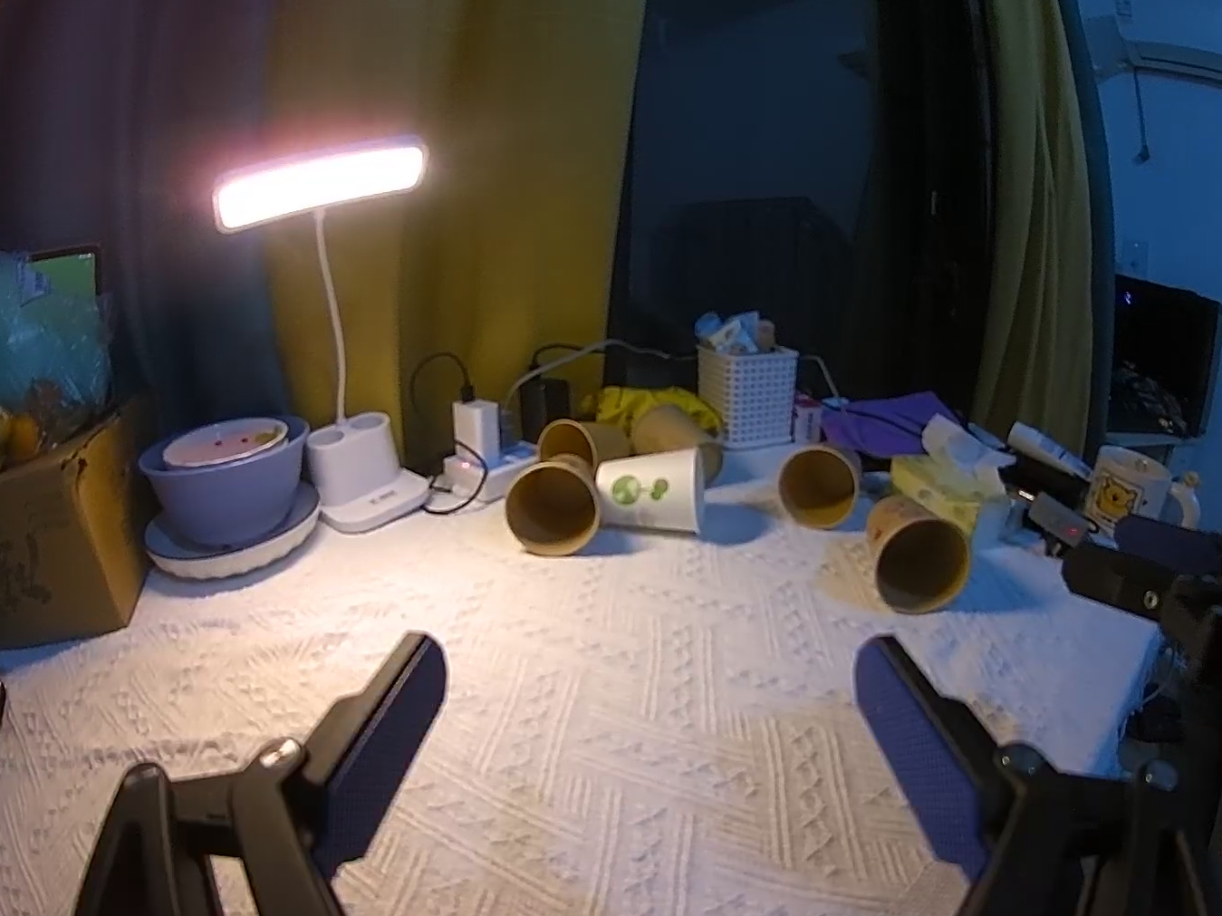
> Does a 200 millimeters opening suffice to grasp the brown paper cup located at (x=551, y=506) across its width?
Yes.
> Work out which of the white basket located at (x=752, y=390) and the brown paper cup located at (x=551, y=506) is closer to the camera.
brown paper cup
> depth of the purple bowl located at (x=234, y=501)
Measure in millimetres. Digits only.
339
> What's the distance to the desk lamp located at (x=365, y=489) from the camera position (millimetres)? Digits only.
472
